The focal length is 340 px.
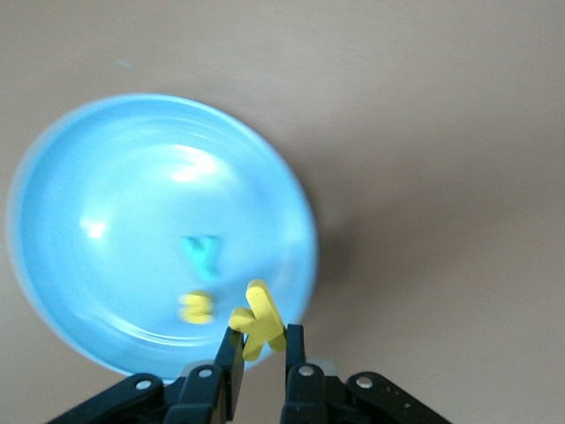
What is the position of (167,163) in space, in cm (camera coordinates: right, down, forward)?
(-7.7, -3.4, 22.3)

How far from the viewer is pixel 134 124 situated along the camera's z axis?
0.212 metres

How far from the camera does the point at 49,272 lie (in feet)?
0.765

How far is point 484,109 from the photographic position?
0.217 meters

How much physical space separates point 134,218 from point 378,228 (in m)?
0.168

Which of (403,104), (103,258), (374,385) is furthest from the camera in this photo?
(103,258)

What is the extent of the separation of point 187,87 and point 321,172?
0.103 m

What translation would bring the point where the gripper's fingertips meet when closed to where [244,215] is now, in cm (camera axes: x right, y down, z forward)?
(-1.7, -6.3, 6.6)

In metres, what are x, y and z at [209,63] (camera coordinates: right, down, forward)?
(-0.048, -0.096, 0.215)

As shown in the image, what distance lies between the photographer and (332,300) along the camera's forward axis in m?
0.250

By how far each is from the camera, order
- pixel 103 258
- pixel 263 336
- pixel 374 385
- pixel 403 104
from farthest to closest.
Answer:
1. pixel 103 258
2. pixel 403 104
3. pixel 263 336
4. pixel 374 385

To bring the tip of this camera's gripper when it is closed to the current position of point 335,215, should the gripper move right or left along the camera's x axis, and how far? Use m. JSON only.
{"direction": "right", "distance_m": 0.045}

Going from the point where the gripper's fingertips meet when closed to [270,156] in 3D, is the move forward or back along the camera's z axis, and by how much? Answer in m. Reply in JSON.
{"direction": "forward", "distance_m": 0.040}

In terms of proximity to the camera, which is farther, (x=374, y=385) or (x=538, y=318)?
(x=538, y=318)

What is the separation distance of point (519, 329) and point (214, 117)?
0.262 m

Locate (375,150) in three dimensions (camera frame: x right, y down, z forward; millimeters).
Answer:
(59, -43, 225)

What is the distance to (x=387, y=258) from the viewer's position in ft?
0.793

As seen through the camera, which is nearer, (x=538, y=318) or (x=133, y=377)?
(x=133, y=377)

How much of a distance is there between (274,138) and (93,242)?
145 mm

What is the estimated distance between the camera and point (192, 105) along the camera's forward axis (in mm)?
196

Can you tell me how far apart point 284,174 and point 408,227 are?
0.315ft

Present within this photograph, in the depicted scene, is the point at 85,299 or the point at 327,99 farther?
the point at 85,299

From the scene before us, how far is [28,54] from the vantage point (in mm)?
217

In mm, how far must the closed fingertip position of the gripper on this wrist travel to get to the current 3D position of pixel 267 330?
20

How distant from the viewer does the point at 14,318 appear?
0.857ft

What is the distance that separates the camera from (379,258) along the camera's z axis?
0.242 metres

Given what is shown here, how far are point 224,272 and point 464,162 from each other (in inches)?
7.04
